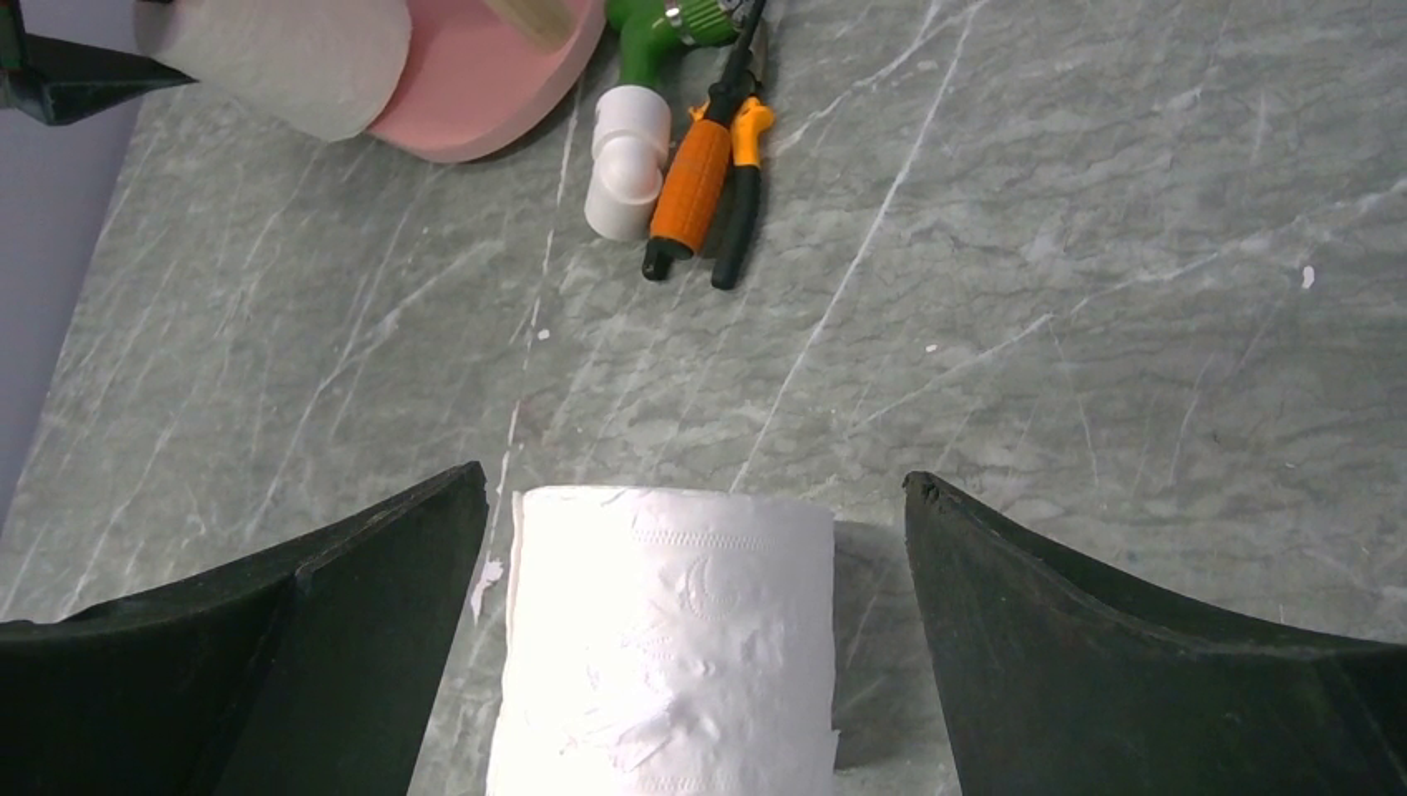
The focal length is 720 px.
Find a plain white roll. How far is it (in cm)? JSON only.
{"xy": [671, 584], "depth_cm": 20.8}
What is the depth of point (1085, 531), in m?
0.260
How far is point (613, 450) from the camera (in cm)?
35.2
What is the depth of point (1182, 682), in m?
0.059
